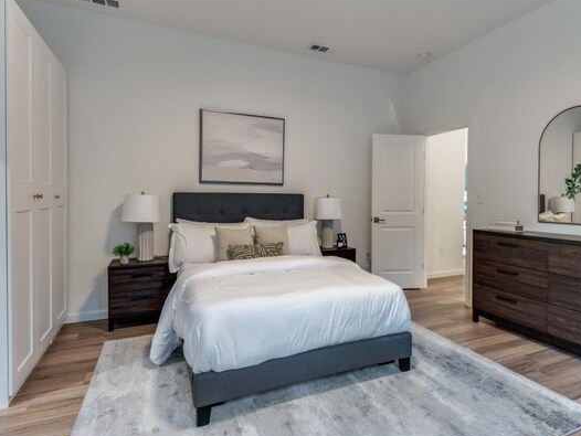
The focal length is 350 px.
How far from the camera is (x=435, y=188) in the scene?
17.7ft

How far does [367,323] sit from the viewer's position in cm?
241

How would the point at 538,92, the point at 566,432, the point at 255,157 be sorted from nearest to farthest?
the point at 566,432 < the point at 538,92 < the point at 255,157

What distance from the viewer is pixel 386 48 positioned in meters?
4.17

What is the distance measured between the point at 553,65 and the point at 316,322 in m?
3.27

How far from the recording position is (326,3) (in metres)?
3.23

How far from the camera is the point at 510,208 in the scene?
3.62 metres

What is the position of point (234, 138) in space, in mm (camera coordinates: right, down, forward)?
(-658, -955, 4195)

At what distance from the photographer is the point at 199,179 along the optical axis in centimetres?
409

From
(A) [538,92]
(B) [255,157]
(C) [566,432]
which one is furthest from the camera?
(B) [255,157]

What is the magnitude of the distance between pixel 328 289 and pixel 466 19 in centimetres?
317

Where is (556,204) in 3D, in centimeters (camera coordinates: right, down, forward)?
(252, -13, 318)

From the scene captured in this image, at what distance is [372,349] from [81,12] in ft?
13.7

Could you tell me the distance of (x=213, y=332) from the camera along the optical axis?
6.57 ft

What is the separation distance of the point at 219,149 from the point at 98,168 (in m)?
1.25

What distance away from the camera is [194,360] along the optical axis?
1998 mm

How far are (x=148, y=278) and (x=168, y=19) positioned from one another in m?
2.68

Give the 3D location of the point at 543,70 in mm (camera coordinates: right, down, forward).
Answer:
(2470, -1441, 3226)

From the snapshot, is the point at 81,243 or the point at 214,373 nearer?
the point at 214,373

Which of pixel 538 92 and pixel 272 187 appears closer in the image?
pixel 538 92

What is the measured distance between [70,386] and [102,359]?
0.37 meters

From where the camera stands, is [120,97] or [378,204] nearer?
[120,97]

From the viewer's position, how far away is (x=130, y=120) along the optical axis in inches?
150
